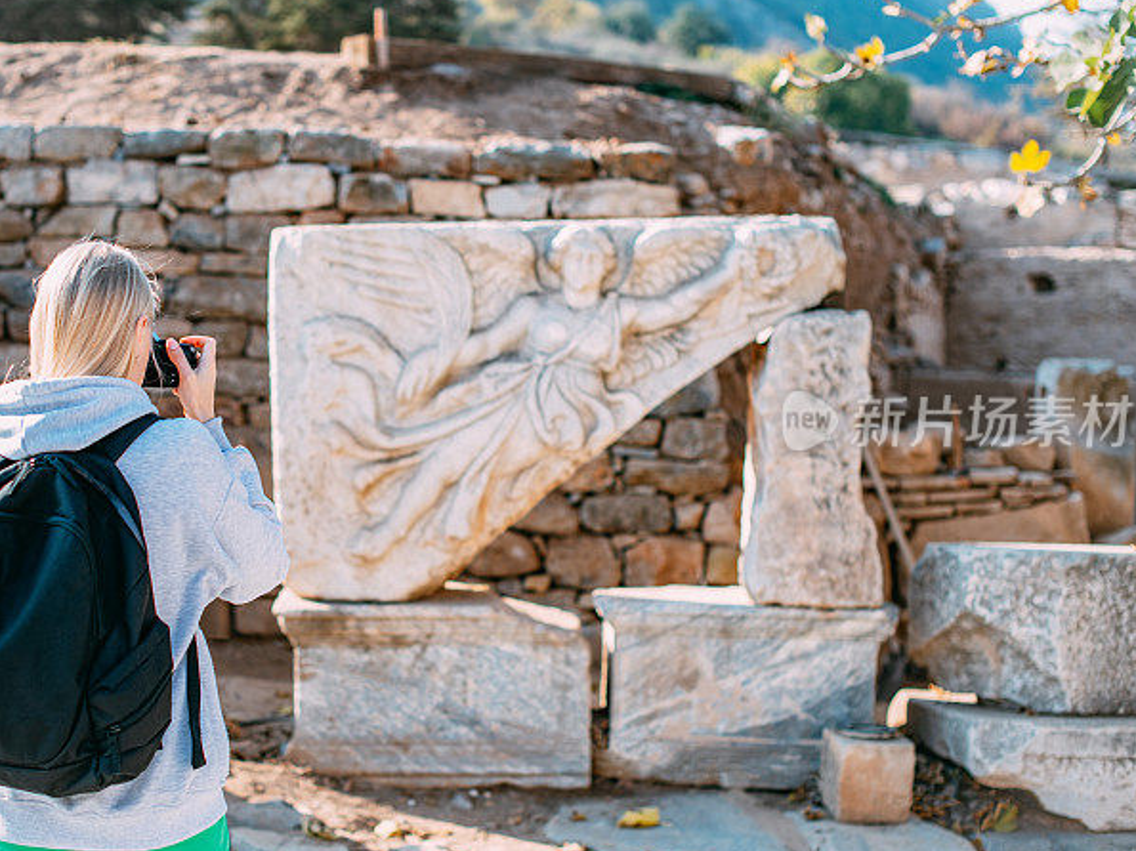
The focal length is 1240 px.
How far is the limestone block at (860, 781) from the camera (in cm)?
362.9
